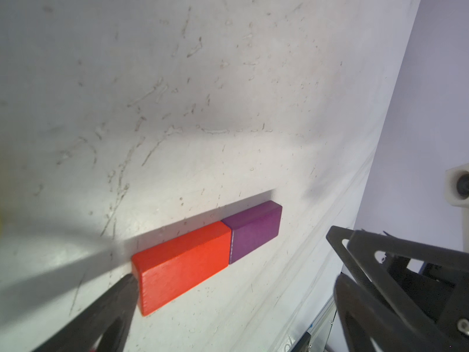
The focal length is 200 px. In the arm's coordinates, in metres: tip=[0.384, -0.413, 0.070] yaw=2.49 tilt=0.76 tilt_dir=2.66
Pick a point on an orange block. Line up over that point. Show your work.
Orange block: at (171, 267)
Where the gripper would land: (199, 249)
Error right in the picture ~ -0.018 m
Error up in the picture ~ -0.001 m
Picture right, in the arm's axes = (cos(yaw), sin(yaw)) = (cos(2.49), sin(2.49)) = (-0.795, 0.606)
Picture up, in the arm's axes = (-sin(yaw), cos(yaw)) = (-0.606, -0.795)
Move = error right * picture right + error up * picture up = -0.018 * (-0.795, 0.606) + (-0.001) * (-0.606, -0.795) = (0.015, -0.010) m
Target = tip + move = (0.384, -0.413) + (0.015, -0.010) = (0.399, -0.423) m
Distance to move = sqrt(0.015**2 + (-0.010)**2) = 0.018 m
Lined up before moving (within 0.02 m)? 0.018 < 0.02, so yes
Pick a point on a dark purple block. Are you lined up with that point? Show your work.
Dark purple block: at (255, 224)
Where the gripper would land: (199, 249)
Error right in the picture ~ 0.049 m
Error up in the picture ~ -0.007 m (measured in the arm's xy plane; from this camera angle, the point appears above the landing spot)
Picture right, in the arm's axes = (cos(yaw), sin(yaw)) = (cos(2.49), sin(2.49)) = (-0.795, 0.606)
Picture up, in the arm's axes = (-sin(yaw), cos(yaw)) = (-0.606, -0.795)
Move = error right * picture right + error up * picture up = 0.049 * (-0.795, 0.606) + (-0.007) * (-0.606, -0.795) = (-0.035, 0.035) m
Target = tip + move = (0.384, -0.413) + (-0.035, 0.035) = (0.349, -0.378) m
Distance to move = sqrt((-0.035)**2 + 0.035**2) = 0.049 m
Lined up (within 0.02 m)? 0.049 >= 0.02, so no
